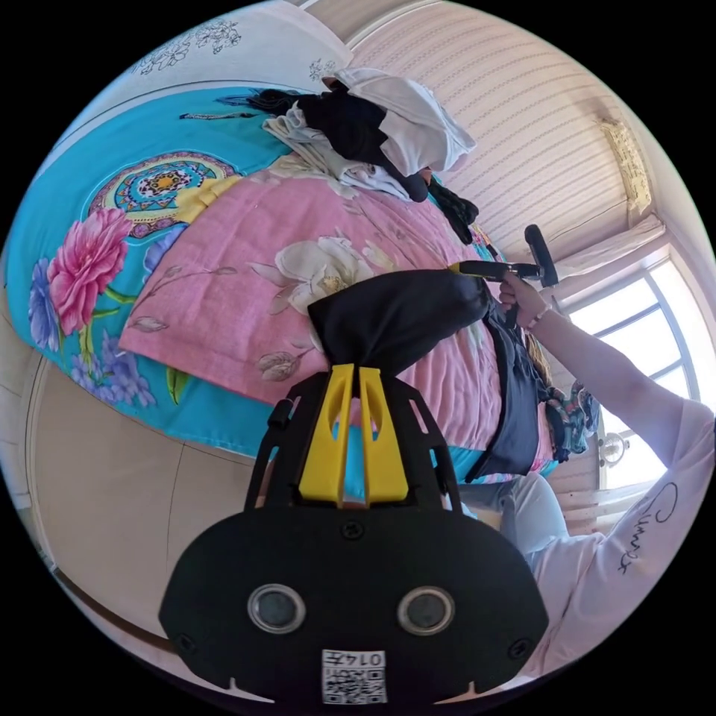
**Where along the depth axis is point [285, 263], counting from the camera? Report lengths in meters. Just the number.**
0.167

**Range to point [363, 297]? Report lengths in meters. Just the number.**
0.199

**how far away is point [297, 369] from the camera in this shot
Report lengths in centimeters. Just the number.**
16.0

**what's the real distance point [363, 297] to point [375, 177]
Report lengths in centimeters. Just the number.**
32.5

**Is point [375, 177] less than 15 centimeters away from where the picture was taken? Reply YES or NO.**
NO

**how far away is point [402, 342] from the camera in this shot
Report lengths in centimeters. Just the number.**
22.0

